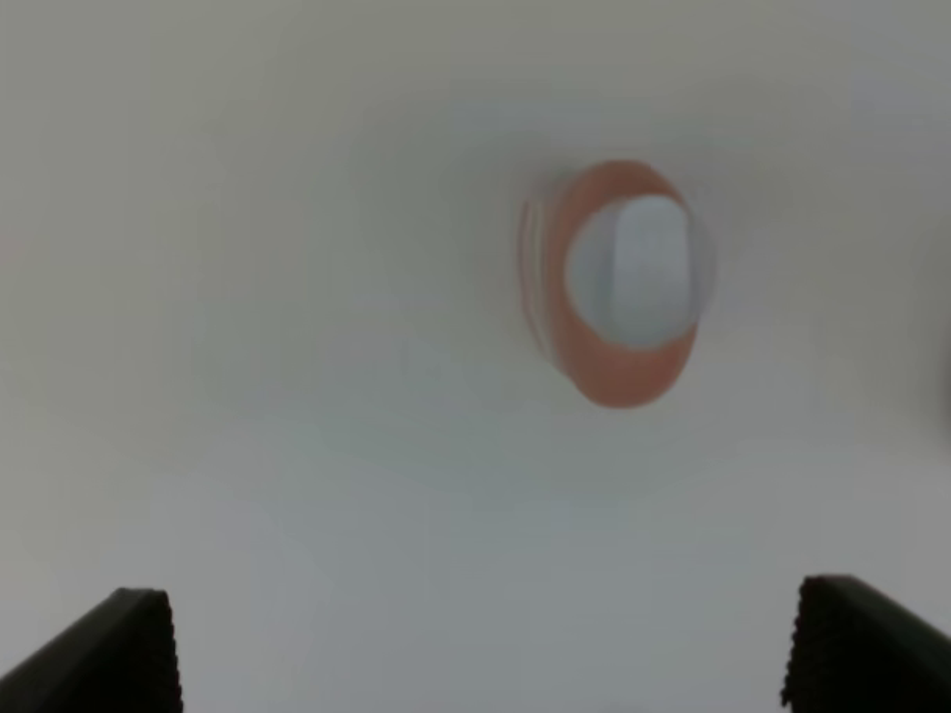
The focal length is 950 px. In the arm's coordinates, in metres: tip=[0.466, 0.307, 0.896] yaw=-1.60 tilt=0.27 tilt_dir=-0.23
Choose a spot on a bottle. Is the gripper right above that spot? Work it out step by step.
Bottle: pixel (624, 282)
Spot straight below the gripper: (437, 407)
Offset right in the picture ≈ 0.030 m
Offset up in the picture ≈ 0.041 m
Picture right, in the arm's axes = (cos(yaw), sin(yaw)) = (cos(-1.60), sin(-1.60)) = (-0.029, -1.000)
Picture up, in the arm's axes = (-sin(yaw), cos(yaw)) = (1.000, -0.029)
Move = offset right × picture right + offset up × picture up = 0.030 × (-0.029, -1.000) + 0.041 × (1.000, -0.029) = (0.040, -0.031) m
New position = tip + move = (0.466, 0.307) + (0.040, -0.031) = (0.506, 0.276) m
Length of the move = √(0.040² + (-0.031)²) = 0.051 m
Lined up (within 0.02 m)? 0.051 ≥ 0.02, so no
